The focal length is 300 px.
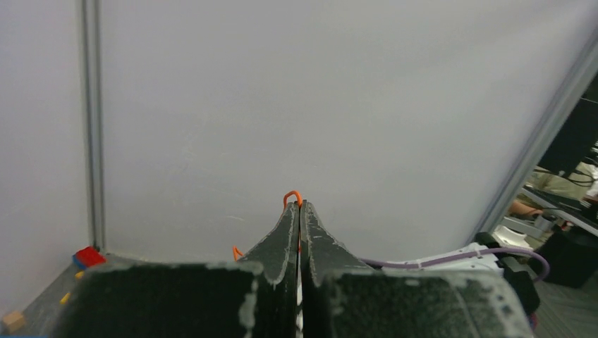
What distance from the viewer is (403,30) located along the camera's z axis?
63.0cm

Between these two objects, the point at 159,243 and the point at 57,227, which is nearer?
the point at 57,227

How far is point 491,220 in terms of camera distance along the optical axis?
2.621 feet

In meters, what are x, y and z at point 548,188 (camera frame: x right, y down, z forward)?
(0.850, 0.067, 1.045)

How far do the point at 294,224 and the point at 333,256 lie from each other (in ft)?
0.105

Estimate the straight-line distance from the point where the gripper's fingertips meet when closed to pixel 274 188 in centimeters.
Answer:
64.2

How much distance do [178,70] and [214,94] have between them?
0.088 m

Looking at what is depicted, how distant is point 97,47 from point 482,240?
0.842 meters

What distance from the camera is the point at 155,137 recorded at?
28.72 inches

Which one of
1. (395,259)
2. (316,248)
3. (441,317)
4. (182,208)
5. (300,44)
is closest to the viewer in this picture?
(441,317)

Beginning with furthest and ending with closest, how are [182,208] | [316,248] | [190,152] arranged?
[182,208] > [190,152] > [316,248]

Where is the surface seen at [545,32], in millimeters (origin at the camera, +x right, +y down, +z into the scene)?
(504, -285, 627)

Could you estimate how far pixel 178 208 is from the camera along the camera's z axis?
31.89 inches

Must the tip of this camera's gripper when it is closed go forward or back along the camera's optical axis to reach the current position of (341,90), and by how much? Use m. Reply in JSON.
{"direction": "forward", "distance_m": 0.534}

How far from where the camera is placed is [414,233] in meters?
0.844

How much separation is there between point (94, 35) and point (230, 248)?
602 millimetres

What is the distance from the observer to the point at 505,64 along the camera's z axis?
65.6 centimetres

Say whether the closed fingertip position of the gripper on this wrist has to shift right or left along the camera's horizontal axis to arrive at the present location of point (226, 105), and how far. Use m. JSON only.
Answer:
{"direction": "left", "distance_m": 0.177}

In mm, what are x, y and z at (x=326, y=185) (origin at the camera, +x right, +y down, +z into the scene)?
(59, 42, 783)

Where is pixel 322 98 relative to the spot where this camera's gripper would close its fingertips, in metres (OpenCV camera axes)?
(0.045, -0.179, 0.541)

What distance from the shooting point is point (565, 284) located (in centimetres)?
222.8

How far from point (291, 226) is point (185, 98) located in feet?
2.180

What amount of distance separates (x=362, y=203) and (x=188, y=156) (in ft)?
1.510

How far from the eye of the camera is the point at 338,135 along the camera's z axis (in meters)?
0.727

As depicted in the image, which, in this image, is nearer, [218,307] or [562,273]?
[218,307]

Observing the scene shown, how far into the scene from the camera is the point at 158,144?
737 mm

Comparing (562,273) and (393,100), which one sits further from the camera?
(562,273)
